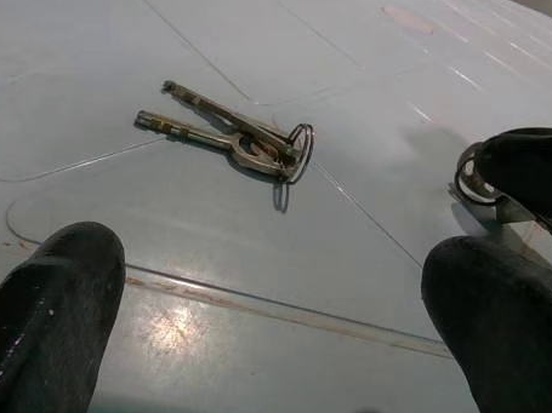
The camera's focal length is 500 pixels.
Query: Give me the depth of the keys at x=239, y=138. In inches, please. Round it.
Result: 7 inches
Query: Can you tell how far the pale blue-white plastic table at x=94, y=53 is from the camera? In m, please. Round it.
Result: 0.18 metres
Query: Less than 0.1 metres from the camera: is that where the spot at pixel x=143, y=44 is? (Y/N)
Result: N
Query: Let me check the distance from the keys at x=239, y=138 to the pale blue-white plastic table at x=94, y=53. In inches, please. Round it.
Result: 3 inches
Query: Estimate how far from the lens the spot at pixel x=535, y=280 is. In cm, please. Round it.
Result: 8 centimetres
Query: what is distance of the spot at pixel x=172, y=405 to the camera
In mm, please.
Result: 97 millimetres
